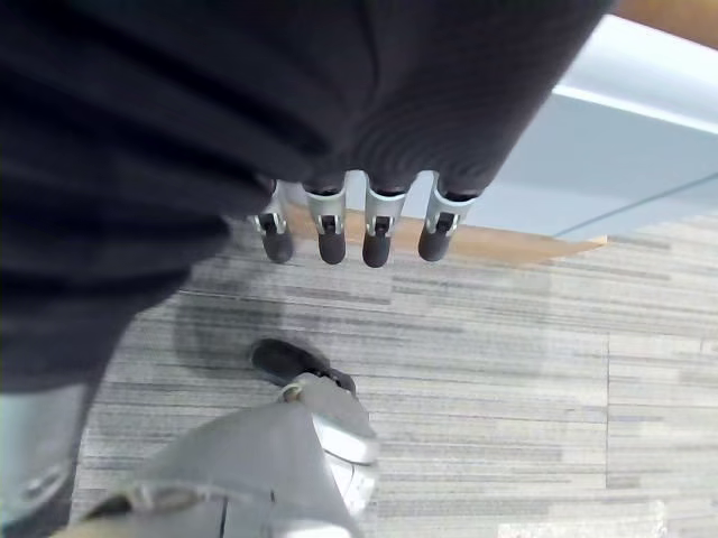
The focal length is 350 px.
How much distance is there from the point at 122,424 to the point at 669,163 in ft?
2.193

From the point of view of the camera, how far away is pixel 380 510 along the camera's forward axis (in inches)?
22.09

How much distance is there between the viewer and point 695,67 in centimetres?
16.4

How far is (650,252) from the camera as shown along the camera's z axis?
2.081 feet

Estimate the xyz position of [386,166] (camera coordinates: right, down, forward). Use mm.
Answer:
(13, -35, 103)

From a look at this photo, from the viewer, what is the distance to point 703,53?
16.3 centimetres

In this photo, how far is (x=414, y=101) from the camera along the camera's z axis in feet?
0.244

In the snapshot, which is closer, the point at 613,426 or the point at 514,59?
the point at 514,59

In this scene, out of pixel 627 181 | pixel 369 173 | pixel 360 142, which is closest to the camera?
pixel 360 142

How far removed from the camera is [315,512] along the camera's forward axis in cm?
13.3

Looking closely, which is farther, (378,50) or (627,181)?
(627,181)

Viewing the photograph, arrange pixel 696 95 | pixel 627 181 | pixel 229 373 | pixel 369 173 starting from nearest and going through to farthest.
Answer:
pixel 369 173, pixel 696 95, pixel 627 181, pixel 229 373

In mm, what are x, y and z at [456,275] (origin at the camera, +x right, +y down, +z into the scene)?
(188, -19, 585)

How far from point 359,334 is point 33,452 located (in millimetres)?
474

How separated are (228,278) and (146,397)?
21.0cm

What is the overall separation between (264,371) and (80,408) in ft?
1.396

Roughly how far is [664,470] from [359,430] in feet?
2.216

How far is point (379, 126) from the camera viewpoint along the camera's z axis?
0.081 meters

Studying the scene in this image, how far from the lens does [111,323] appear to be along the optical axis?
0.234 feet

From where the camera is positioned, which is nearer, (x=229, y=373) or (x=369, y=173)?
(x=369, y=173)

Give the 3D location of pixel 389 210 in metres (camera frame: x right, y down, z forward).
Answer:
(0.024, -0.038, 0.175)

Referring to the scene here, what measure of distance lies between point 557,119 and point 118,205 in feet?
0.772

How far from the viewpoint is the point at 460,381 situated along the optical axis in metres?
0.585
